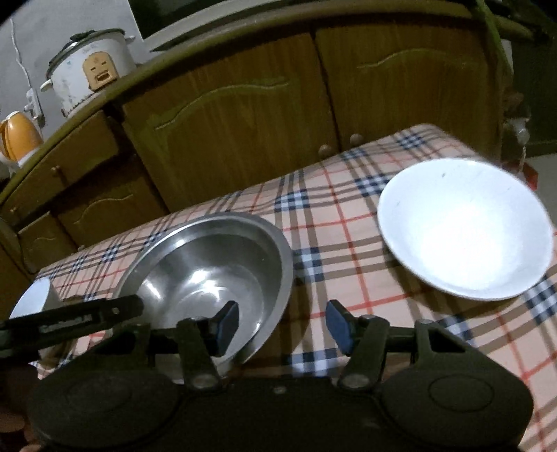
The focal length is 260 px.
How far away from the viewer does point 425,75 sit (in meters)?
0.323

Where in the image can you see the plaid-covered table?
[348,278]

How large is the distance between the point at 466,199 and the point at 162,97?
468mm

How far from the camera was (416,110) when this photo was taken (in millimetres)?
368

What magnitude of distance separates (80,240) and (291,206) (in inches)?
26.01

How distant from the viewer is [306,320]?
192 millimetres

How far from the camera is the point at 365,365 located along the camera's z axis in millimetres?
61

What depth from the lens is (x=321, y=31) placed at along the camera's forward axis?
0.296m

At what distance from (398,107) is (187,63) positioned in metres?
0.362

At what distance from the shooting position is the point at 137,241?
1.140 ft

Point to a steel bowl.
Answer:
(208, 264)

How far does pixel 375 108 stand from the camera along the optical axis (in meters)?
0.375

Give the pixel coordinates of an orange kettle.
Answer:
[19,137]

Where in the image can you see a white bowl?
(31,302)

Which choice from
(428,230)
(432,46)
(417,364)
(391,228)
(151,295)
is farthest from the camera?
(432,46)

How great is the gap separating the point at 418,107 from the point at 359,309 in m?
0.387

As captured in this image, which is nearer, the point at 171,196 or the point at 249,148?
the point at 249,148

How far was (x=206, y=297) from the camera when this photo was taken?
0.745 ft

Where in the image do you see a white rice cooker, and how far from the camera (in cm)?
(91, 70), 41.8 cm

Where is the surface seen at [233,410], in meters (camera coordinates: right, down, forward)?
(-0.010, 0.035, 0.047)

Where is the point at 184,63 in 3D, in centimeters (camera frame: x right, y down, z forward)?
(-15.6, -29.6, 32.9)
